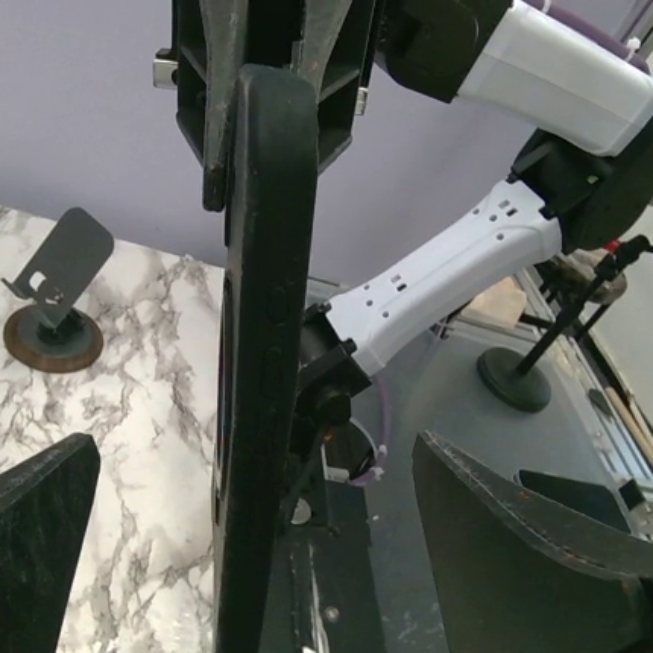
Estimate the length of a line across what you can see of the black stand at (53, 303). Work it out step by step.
Real size ≈ 14.5 cm
Endpoints: (47, 370), (63, 215)
Size in pixels = √((63 − 47)² + (370 − 215)²) = 156 px
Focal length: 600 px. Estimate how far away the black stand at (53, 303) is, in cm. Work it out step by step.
Distance from the camera = focal length × real size / size in pixels = 600 × 14.5 / 156 = 55.8 cm
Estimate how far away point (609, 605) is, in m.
0.062
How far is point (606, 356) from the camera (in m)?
2.427
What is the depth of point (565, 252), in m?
0.478
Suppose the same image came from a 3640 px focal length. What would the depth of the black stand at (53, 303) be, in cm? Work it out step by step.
Distance from the camera = focal length × real size / size in pixels = 3640 × 14.5 / 156 = 338.3 cm
